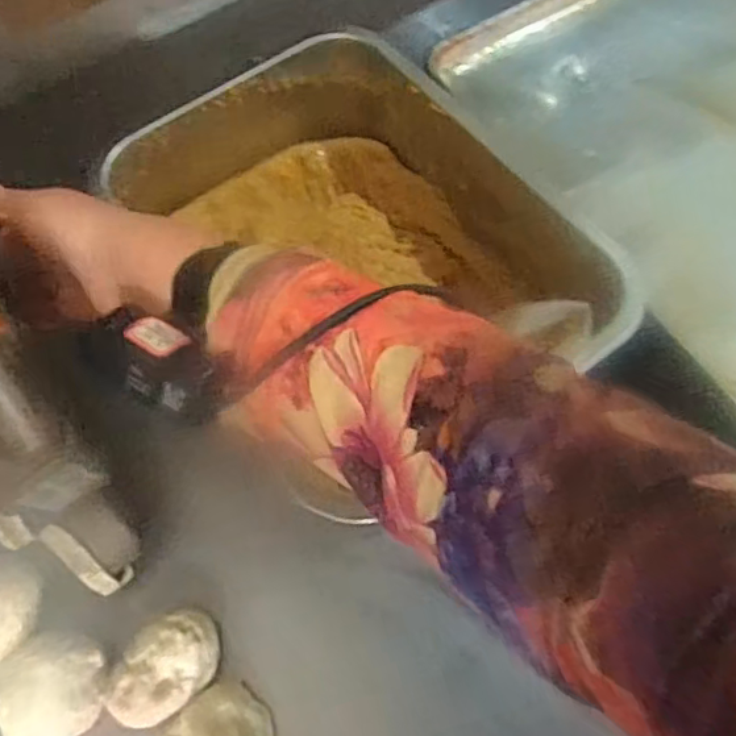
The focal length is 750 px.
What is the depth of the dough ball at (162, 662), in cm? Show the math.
Opposite edges: (109, 714), (214, 621)
Real size ≈ 9.2 cm
Size in pixels = √((214 - 109)² + (714 - 621)²) = 140 px
Depth = focal length · real size / size in pixels = 750 · 9.2 / 140 = 49.3 cm
